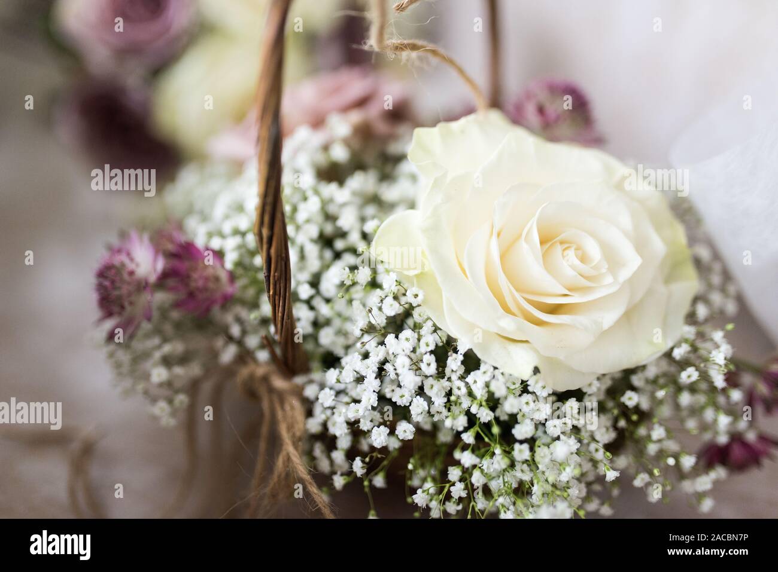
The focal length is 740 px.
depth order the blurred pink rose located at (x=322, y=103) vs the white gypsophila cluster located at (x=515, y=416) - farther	The blurred pink rose.
